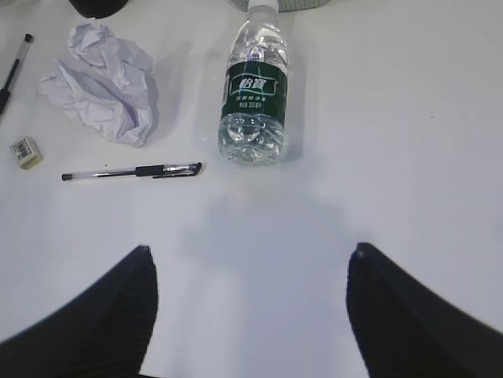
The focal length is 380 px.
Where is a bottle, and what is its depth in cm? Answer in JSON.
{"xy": [253, 94], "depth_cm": 34.0}
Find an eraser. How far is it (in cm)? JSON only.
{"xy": [25, 152], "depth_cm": 42.5}
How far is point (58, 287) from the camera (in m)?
0.375
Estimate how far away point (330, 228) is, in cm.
34.4
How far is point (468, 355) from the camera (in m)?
0.064
